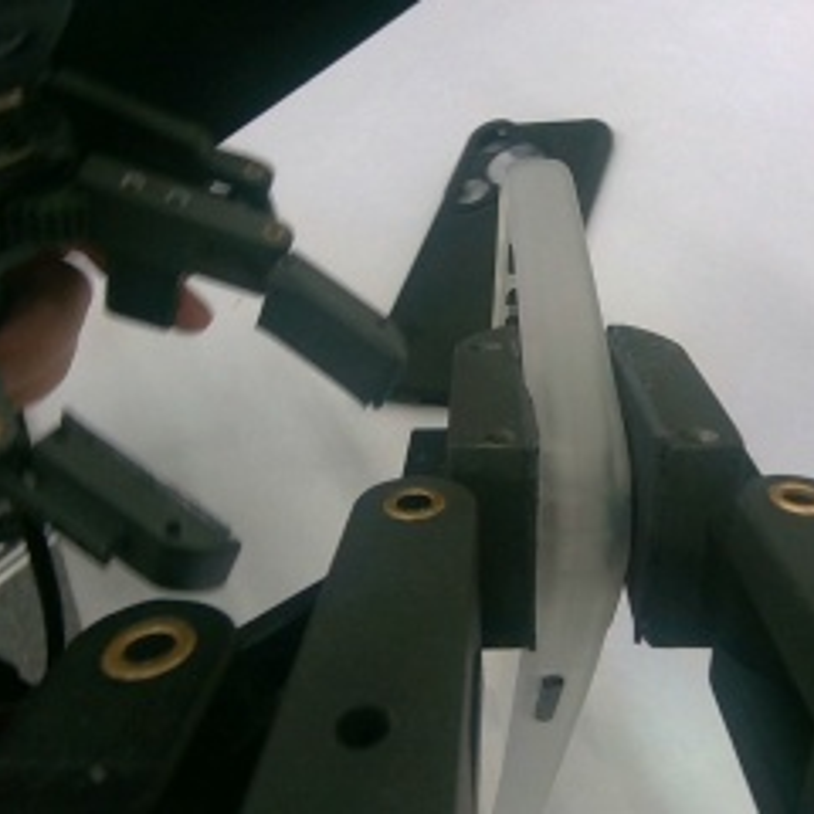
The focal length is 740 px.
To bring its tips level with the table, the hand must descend 14.2cm.
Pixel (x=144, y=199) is 15.4cm above the table.
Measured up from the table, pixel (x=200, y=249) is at 14.0cm.
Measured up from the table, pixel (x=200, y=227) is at 14.5cm.
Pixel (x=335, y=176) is 0.0cm above the table.
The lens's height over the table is 23.7cm.
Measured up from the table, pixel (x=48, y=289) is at 14.1cm.
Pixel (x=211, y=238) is 14.2cm above the table.
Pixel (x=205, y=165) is 14.6cm above the table.
